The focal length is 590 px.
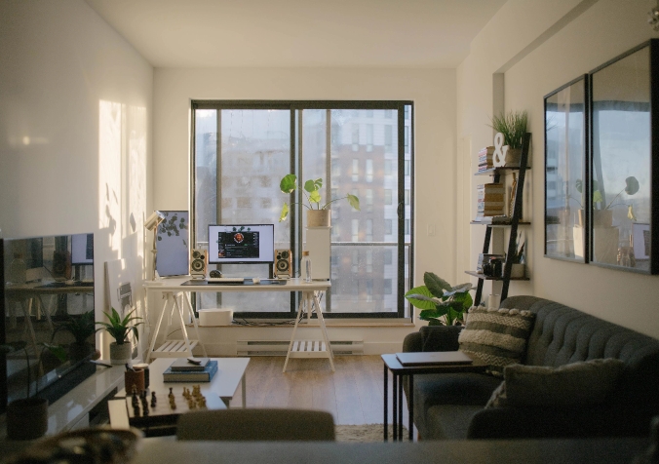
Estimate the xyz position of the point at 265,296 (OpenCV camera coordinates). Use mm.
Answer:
(-645, 654, 5984)

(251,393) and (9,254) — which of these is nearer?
(9,254)

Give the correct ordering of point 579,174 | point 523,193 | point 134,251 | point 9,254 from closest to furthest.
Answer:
1. point 9,254
2. point 579,174
3. point 523,193
4. point 134,251

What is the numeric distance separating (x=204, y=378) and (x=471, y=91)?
346cm

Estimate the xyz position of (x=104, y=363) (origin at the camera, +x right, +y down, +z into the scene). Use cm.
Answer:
(-145, 85, 383)

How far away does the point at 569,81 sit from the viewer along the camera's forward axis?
332 cm

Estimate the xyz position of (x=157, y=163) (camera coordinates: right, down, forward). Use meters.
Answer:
(-1.67, -0.67, 5.74)

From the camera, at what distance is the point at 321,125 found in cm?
597

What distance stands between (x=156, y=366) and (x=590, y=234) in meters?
2.62

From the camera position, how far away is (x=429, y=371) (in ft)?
9.29

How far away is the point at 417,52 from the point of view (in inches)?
208

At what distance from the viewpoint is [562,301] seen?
3.48 m

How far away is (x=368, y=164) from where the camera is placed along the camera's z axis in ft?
19.6

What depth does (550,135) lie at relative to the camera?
3605 mm

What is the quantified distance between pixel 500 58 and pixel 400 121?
1750 mm

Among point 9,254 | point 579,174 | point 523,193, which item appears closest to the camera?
point 9,254

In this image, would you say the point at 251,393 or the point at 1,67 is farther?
the point at 251,393

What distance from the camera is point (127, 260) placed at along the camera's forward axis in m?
4.86

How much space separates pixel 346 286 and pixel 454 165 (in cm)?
161

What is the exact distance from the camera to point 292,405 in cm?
424

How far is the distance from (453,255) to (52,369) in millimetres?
3833

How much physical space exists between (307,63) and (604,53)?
3228 millimetres
